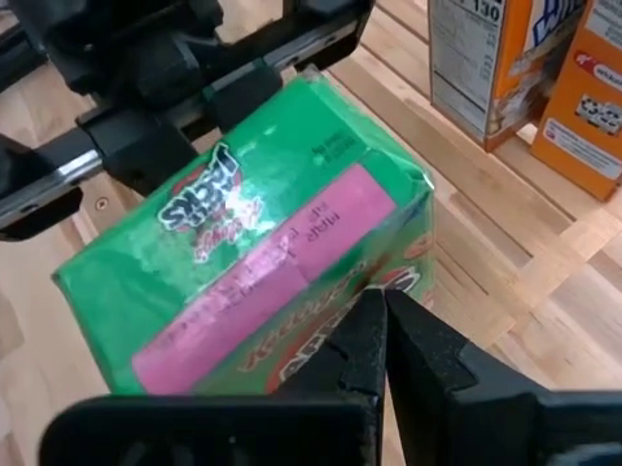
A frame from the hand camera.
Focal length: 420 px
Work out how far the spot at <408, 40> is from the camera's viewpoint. 9.7 in
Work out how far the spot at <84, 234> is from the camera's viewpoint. 18.7 in
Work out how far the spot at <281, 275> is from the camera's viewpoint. 3.8 in
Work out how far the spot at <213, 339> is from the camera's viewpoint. 3.8 in
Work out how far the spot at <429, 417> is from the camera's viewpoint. 2.5 in
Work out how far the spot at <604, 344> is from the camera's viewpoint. 12.0 in
